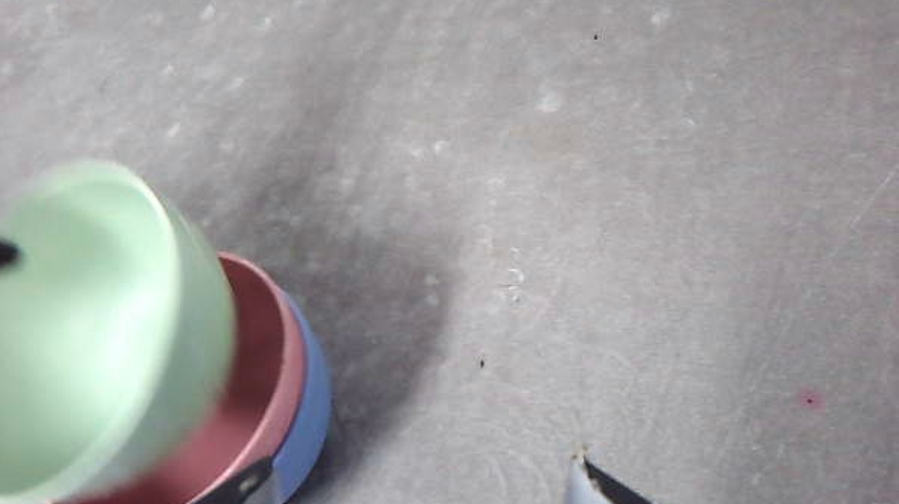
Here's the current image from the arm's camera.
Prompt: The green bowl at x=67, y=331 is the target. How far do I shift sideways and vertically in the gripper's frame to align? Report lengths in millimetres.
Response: Left: 171mm, down: 43mm.

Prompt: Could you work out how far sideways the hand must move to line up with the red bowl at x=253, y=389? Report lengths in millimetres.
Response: Left: 79mm.

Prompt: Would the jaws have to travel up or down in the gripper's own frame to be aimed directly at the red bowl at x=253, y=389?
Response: Down.

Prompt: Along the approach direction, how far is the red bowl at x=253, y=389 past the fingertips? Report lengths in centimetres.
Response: 17.5cm.

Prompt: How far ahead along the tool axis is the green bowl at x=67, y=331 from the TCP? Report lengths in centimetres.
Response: 19.8cm.

